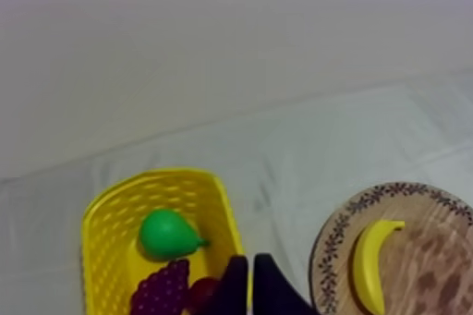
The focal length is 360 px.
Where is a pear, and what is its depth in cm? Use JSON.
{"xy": [167, 234], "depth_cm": 48.2}
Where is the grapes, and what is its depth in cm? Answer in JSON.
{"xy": [158, 300], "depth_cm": 43.6}
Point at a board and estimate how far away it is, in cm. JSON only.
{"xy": [454, 286], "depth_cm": 43.4}
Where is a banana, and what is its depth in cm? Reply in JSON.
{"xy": [369, 268], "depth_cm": 44.2}
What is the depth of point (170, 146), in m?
0.670
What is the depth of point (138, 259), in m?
0.500
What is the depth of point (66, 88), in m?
0.555
